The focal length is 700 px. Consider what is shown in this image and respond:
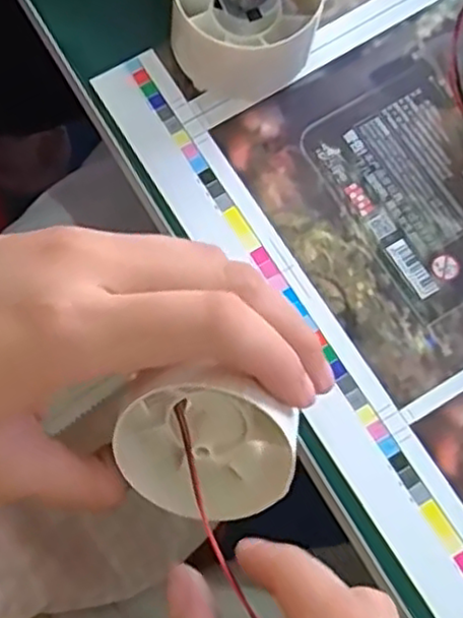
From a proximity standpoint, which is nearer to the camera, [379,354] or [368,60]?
[379,354]

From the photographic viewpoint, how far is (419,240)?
0.262 metres

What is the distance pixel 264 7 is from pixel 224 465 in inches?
6.09

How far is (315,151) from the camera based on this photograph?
266mm

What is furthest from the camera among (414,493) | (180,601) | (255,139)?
(255,139)

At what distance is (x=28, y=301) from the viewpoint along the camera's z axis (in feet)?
0.578

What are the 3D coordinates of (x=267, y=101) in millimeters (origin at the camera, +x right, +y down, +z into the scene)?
(13, -79, 270)

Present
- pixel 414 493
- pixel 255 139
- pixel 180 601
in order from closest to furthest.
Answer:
1. pixel 180 601
2. pixel 414 493
3. pixel 255 139

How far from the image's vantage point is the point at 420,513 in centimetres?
23.9

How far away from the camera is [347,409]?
0.244 meters

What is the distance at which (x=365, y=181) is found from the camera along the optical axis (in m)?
0.265

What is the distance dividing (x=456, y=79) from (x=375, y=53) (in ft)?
0.105

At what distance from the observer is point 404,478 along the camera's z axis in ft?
0.794

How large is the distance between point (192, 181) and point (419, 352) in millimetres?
101

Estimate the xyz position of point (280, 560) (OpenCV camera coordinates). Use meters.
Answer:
(0.011, 0.062, 0.177)

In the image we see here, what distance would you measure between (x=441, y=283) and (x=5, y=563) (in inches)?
8.66

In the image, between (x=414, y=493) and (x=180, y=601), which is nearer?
(x=180, y=601)

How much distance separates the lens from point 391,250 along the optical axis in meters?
0.260

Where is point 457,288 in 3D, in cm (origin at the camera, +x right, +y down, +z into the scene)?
(7.8, -0.8, 25.8)

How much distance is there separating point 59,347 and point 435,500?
0.139m

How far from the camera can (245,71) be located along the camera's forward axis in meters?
0.262

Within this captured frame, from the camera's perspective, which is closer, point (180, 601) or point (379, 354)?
point (180, 601)
